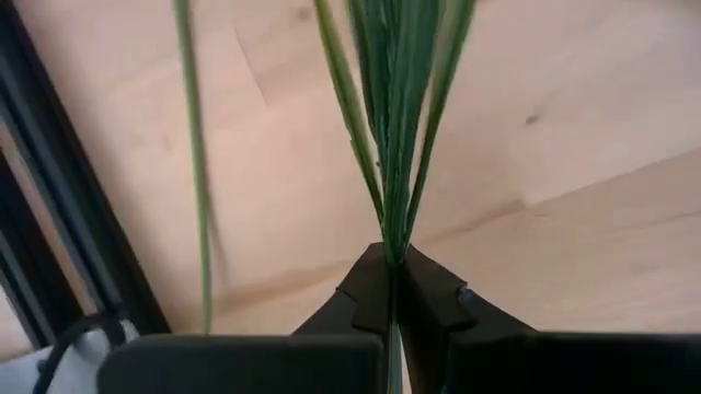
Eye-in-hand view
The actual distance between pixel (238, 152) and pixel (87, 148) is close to 10.0 cm.
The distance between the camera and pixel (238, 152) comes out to 19.6 cm.
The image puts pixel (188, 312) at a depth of 21.8 cm.
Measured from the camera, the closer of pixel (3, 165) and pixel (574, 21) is pixel (574, 21).
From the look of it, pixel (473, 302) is 6.7 cm from the camera.
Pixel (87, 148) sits 21.3 cm from the camera.
